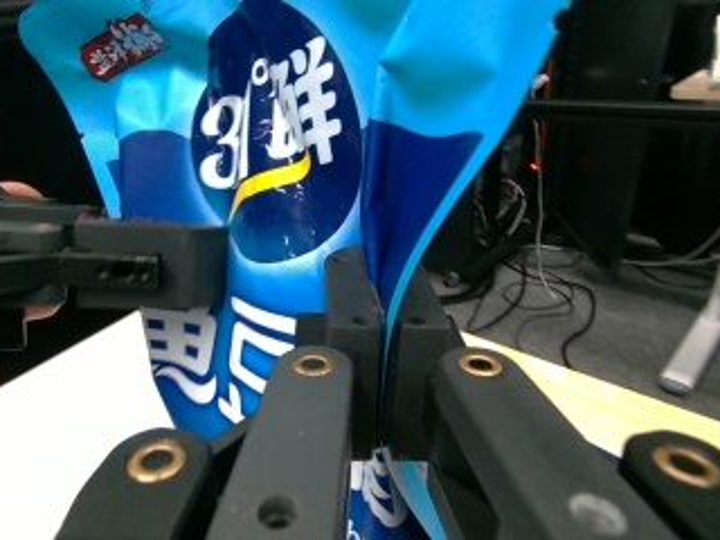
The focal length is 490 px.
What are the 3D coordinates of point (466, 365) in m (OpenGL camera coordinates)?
(0.015, -0.014, -0.073)

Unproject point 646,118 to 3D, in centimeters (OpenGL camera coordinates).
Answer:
(51.1, 27.2, -90.7)

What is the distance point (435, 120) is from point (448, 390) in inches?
1.62

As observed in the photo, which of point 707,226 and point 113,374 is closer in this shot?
point 113,374

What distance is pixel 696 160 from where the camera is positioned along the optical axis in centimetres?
165.5

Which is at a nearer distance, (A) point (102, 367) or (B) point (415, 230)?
(B) point (415, 230)

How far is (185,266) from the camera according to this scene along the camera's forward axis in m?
0.125

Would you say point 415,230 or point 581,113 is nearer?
point 415,230

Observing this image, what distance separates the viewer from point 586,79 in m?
1.610

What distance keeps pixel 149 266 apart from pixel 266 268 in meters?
0.032

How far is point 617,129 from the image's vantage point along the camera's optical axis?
1.462 meters

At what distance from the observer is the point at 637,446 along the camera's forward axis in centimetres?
5.9

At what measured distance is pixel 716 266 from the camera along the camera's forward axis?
5.441 feet

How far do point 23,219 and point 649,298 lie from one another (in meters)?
1.824

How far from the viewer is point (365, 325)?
0.262ft

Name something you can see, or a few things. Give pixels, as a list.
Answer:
- bag (266, 136)

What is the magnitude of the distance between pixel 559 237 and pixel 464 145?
204.5 centimetres

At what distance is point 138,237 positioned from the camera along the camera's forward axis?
130 mm
